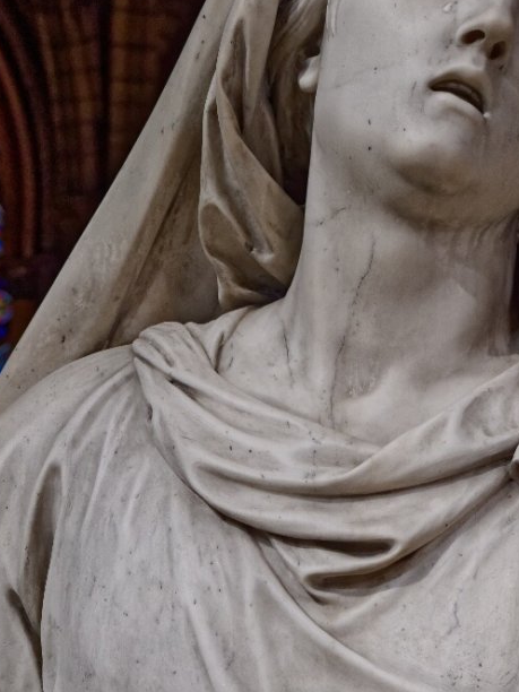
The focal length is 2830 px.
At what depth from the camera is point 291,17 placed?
2.95m

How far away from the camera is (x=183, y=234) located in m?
3.06

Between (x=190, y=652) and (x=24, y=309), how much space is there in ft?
26.6

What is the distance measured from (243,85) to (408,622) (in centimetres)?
65

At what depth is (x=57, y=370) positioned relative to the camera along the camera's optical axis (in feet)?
9.85

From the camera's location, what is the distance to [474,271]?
285 cm

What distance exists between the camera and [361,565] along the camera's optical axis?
263 centimetres

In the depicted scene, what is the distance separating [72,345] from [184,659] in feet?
1.63

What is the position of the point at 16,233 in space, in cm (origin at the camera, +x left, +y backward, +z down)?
(92, -1078, -43)

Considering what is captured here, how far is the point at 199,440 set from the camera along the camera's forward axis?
9.06ft

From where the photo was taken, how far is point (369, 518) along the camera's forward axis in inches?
104

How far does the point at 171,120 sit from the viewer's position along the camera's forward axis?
3.00m

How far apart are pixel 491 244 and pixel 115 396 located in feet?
1.35

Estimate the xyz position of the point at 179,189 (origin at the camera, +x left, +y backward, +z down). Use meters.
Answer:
(0.09, -3.03, -0.17)

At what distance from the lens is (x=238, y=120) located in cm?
297

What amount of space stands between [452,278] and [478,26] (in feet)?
0.85

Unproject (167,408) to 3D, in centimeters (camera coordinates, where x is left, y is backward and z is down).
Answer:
(9, -281, 6)

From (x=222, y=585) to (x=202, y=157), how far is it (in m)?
0.51
